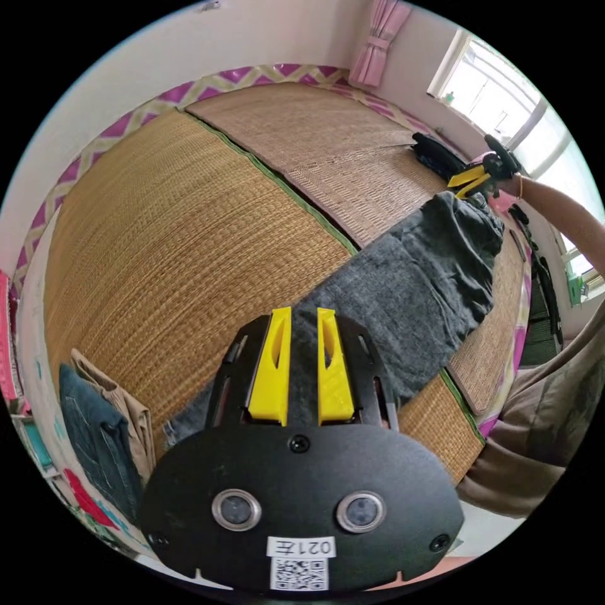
| farther from viewpoint the spot at pixel (345, 459) vs the spot at pixel (290, 290) | The spot at pixel (290, 290) |
| estimated depth of the spot at pixel (311, 266) | 20.4 centimetres |
| camera depth of the spot at pixel (217, 341) | 17.4 centimetres |
| lens-to-spot at pixel (268, 297) distance | 19.2 centimetres |
| sensor-to-spot at pixel (153, 331) distance | 16.7 centimetres |
| the spot at pixel (153, 331)–the spot at pixel (268, 297) distance | 15.1 centimetres |
| camera depth of the spot at pixel (210, 372) | 16.3 centimetres |
